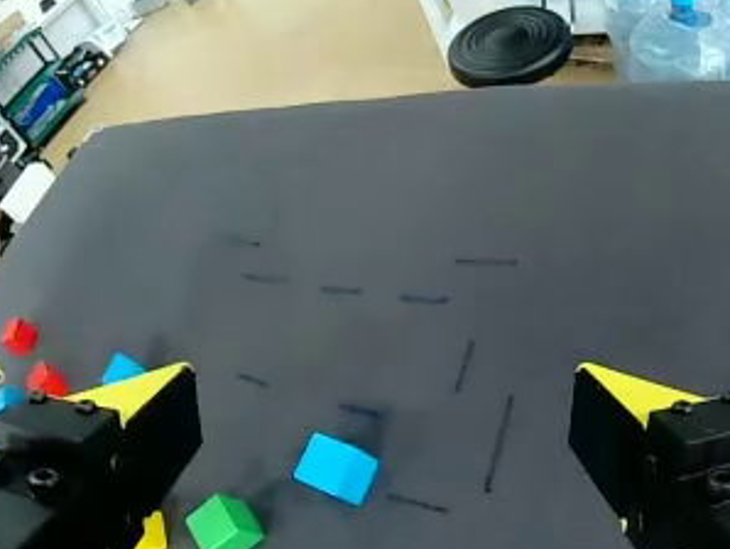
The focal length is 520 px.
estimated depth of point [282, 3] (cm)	283.6
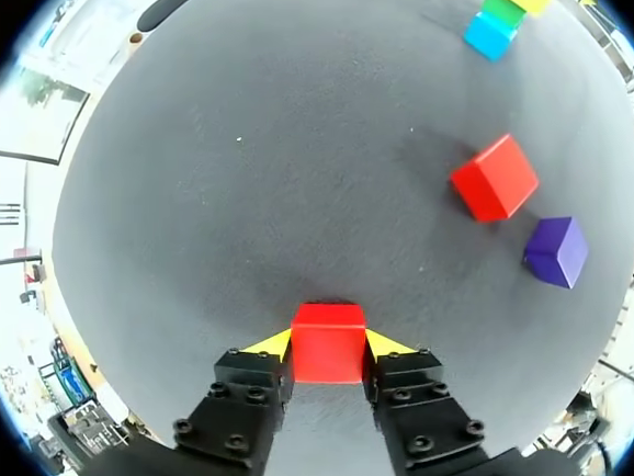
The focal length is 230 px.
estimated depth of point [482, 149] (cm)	10.0
